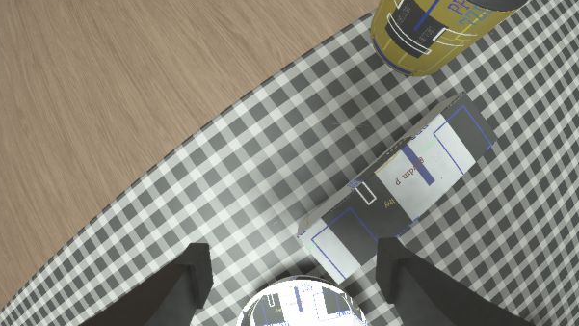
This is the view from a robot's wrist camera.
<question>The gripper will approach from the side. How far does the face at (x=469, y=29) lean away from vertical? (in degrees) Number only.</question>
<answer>0</answer>
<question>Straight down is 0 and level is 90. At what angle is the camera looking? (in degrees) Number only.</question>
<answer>3</answer>
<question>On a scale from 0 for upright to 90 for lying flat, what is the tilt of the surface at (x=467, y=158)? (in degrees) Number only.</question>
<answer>90</answer>
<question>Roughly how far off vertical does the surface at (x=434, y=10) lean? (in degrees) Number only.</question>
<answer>0</answer>
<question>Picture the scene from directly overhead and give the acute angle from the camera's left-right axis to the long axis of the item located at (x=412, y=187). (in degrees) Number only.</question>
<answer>40</answer>
